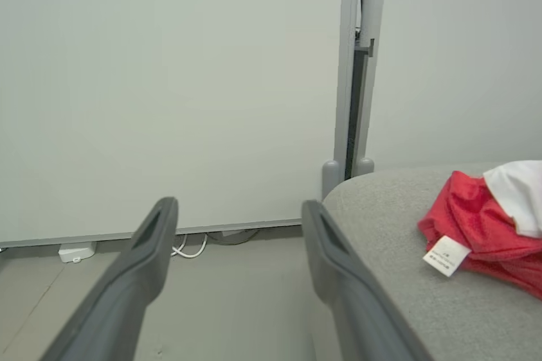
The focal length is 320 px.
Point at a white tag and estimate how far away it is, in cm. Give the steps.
Location: (448, 253)
Endpoints: (436, 268), (457, 242)
Apparent span = sqrt((457 - 436)^2 + (268 - 242)^2) = 33 px
Real span ≈ 3.0 cm
Depth = focal length * real span / apparent span = 320 * 3.0 / 33 = 29.1 cm
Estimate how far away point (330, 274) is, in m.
0.080
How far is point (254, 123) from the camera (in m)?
0.692
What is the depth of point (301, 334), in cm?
62.7
